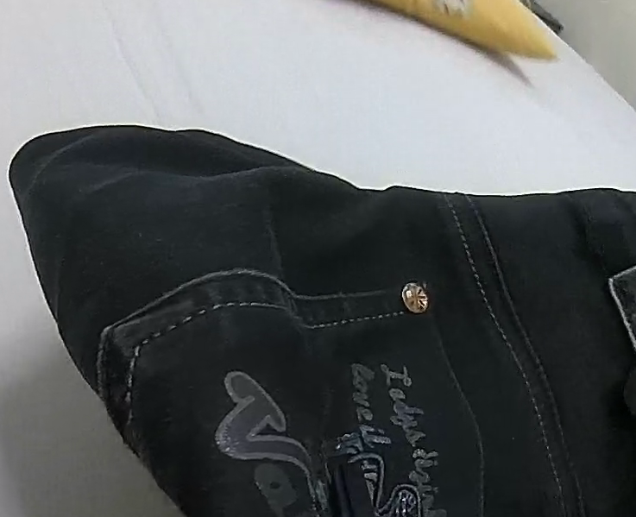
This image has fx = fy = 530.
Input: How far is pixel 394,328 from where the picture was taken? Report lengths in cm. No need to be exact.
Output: 17 centimeters, roughly.
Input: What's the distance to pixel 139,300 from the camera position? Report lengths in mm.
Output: 120 millimeters or so.
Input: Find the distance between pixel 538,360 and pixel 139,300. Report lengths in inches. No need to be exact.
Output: Best guess: 5 inches.
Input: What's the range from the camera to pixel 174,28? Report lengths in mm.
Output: It's about 525 millimeters away.
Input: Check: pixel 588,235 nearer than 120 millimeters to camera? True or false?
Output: false
